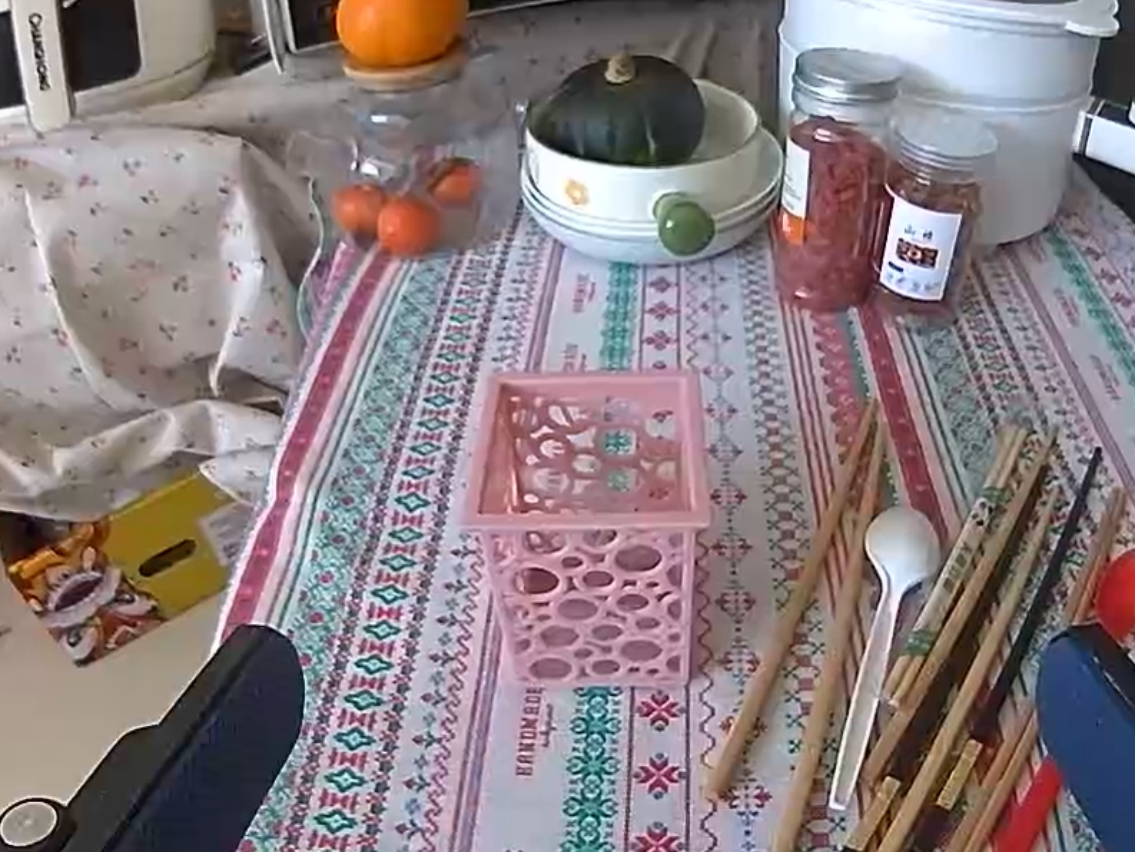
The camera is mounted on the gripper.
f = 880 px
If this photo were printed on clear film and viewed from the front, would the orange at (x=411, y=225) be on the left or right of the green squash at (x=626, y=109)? left
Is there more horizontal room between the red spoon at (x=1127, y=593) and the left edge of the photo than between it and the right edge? yes
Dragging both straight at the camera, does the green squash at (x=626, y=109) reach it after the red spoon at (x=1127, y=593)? yes
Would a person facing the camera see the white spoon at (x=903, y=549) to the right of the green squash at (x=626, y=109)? no
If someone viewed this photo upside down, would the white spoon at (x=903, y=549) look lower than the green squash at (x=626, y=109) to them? no
